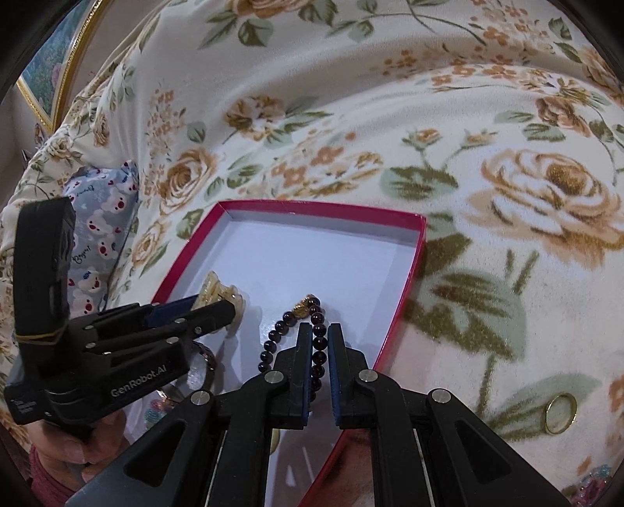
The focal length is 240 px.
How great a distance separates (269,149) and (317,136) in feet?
0.274

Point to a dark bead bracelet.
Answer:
(280,327)

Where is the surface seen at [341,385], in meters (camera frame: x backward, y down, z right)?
(-0.076, 0.041, 0.009)

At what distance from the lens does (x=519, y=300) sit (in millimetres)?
98

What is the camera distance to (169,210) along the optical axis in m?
0.406

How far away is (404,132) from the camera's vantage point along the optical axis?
8.04 inches

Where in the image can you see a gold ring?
(560, 408)

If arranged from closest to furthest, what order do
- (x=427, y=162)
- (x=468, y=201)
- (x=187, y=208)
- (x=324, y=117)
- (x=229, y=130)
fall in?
(x=468, y=201) < (x=427, y=162) < (x=324, y=117) < (x=229, y=130) < (x=187, y=208)

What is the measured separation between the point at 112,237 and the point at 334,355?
2.123ft

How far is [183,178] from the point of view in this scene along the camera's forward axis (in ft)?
1.303

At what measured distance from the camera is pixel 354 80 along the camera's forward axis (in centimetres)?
26.6

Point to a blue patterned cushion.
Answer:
(100,218)

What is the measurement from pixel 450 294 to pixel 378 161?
13.9cm

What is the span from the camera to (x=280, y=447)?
0.115m

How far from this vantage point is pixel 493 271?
4.48 inches

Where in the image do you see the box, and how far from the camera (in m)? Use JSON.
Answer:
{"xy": [406, 289], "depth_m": 0.115}

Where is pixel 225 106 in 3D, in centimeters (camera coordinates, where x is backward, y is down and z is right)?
(-31.1, -26.7, -15.1)

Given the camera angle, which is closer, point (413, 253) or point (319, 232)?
point (413, 253)

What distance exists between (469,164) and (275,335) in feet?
0.645

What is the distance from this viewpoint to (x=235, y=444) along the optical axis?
0.049 meters

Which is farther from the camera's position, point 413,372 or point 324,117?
point 324,117
